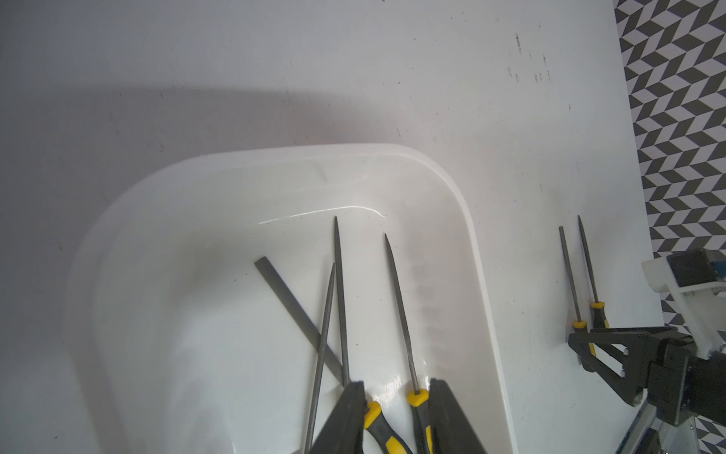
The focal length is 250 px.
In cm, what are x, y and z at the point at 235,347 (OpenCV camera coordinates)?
(-8.4, 6.4, 15.3)

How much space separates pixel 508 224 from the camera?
286 mm

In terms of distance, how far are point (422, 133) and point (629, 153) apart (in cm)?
51.8

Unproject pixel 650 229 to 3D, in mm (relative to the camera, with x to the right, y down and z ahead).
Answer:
(566, -11, 518)

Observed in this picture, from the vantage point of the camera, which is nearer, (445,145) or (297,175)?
(297,175)

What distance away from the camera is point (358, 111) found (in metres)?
0.207

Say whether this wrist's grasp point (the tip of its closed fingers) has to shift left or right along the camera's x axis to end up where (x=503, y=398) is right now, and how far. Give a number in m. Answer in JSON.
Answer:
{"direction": "right", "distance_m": 0.084}

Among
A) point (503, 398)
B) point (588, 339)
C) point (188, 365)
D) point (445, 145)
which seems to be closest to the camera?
point (188, 365)

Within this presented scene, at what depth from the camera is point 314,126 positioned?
0.617ft

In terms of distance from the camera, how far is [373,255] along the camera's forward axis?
202 mm

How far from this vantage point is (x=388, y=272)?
208 millimetres

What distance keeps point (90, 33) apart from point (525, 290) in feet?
1.293

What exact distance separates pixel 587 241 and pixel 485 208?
0.220 metres

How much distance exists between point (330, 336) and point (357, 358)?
0.091ft

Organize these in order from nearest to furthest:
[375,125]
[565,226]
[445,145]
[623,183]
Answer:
[375,125] < [445,145] < [565,226] < [623,183]

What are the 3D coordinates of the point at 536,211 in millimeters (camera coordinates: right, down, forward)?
(200, -27, 314)

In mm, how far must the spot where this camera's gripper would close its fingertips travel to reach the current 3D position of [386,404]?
129

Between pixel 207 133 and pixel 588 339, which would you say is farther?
pixel 588 339

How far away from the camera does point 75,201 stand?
126mm

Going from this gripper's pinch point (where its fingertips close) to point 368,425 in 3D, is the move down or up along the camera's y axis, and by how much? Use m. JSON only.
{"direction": "down", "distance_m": 0.077}

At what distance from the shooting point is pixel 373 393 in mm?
195

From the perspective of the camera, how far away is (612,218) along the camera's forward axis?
0.422m

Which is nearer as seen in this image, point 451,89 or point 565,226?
point 451,89

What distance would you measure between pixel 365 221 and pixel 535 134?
272 millimetres

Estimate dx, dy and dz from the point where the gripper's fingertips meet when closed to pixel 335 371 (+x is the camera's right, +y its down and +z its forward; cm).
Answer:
(-2.8, 4.1, 8.6)

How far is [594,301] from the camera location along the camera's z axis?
0.367 meters

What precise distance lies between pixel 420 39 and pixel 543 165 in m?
0.215
